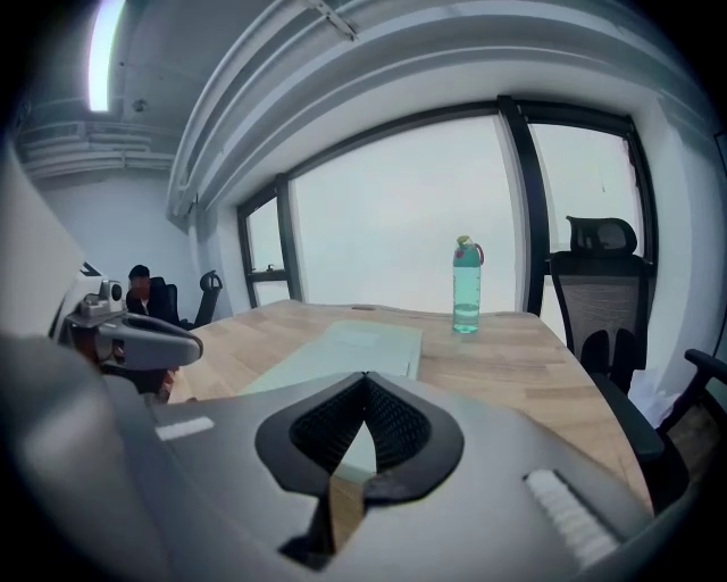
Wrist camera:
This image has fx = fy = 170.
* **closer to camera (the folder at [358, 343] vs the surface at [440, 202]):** the folder at [358, 343]
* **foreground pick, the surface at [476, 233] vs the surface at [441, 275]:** the surface at [476, 233]
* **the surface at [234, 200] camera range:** 1491mm
